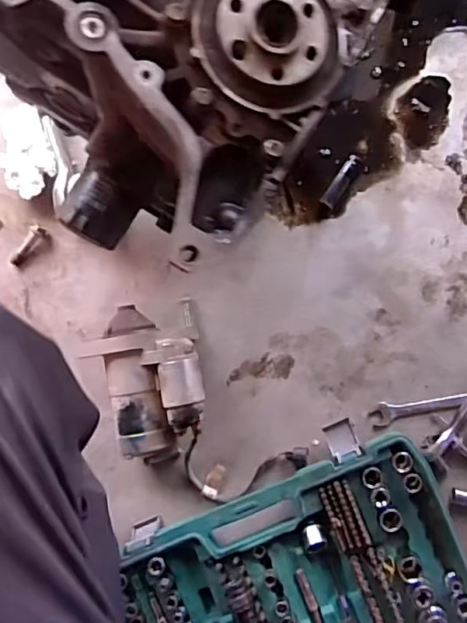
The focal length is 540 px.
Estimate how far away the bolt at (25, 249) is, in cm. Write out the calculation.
Edges: (42, 227), (14, 266)
True size ≈ 6.6 cm
Size in pixels = sqrt((42 - 14)^2 + (266 - 227)^2) = 48 px
Distance from the camera = focal length * true size / size in pixels = 540 * 6.6 / 48 = 74.2 cm
